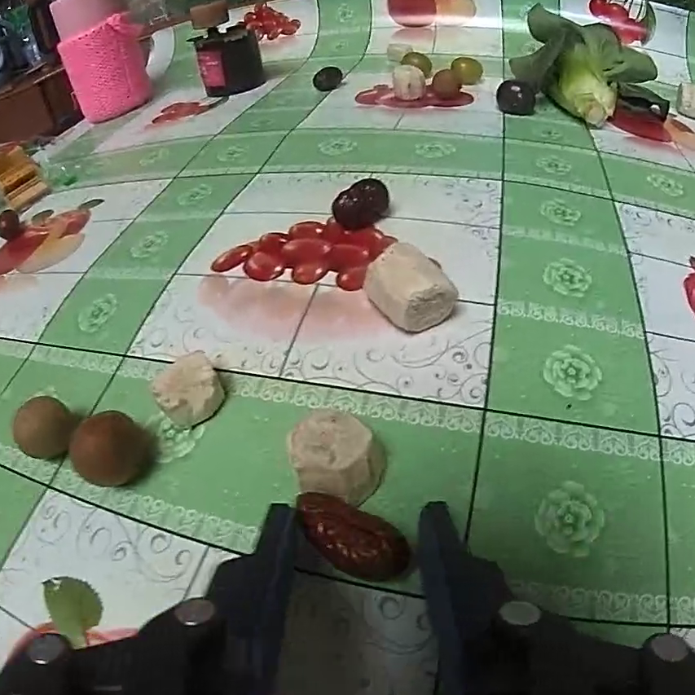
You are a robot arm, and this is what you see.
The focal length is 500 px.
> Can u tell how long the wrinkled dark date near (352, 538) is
3 cm
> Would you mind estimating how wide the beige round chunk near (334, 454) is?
3 cm
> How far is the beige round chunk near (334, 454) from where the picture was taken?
13 cm
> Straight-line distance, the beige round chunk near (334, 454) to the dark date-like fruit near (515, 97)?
28 cm
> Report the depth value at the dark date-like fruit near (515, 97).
28 cm
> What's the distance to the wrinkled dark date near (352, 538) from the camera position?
12 cm
